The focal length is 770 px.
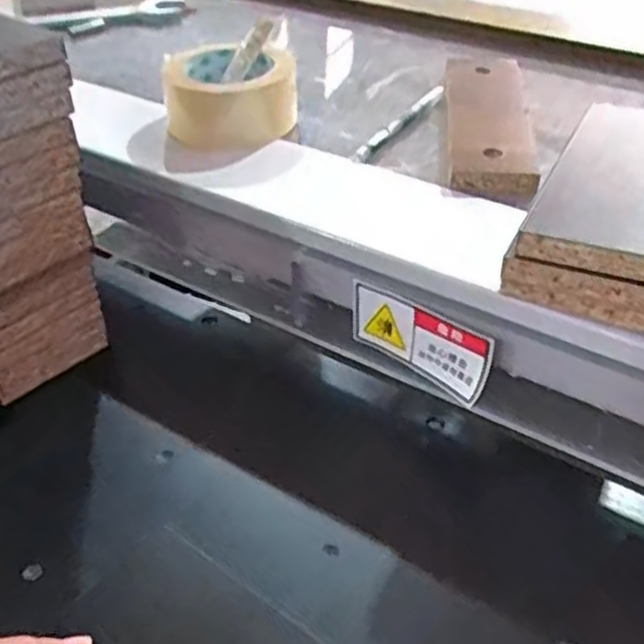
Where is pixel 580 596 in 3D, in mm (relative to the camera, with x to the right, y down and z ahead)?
(154, 164, 457)

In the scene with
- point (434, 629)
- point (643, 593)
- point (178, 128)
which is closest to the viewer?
point (434, 629)

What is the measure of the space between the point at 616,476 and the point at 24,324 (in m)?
0.398

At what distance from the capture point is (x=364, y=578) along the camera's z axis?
42.7 cm

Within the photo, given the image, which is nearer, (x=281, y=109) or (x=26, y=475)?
(x=26, y=475)

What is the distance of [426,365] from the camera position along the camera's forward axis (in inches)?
19.47

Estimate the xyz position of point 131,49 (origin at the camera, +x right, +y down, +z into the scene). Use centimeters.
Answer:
(-20.2, -29.0, 82.1)

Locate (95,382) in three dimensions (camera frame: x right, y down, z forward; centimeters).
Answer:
(-17.3, 4.6, 58.5)

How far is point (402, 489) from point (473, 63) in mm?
418

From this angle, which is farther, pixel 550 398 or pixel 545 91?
pixel 545 91

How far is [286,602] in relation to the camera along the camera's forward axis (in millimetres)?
405

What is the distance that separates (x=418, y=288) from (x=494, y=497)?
0.469 ft

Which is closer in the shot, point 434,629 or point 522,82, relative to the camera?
point 434,629

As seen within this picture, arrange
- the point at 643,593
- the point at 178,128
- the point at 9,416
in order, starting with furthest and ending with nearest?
the point at 178,128 > the point at 9,416 > the point at 643,593

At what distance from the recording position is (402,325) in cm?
49.1

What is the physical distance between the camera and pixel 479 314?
453 millimetres

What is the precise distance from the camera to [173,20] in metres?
0.936

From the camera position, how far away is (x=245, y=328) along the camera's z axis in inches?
23.47

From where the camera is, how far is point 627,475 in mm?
449

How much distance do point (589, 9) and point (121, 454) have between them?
817mm

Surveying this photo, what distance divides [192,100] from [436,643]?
0.438 meters

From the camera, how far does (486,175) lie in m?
0.542

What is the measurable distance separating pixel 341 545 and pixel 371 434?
110 mm
